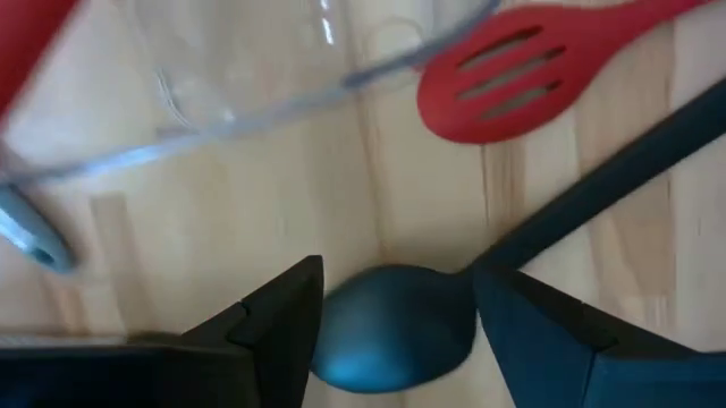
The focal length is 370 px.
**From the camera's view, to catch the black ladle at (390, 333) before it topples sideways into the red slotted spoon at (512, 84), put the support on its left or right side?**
Right

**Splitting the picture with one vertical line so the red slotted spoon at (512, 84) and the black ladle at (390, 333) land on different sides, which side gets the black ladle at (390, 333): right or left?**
Left

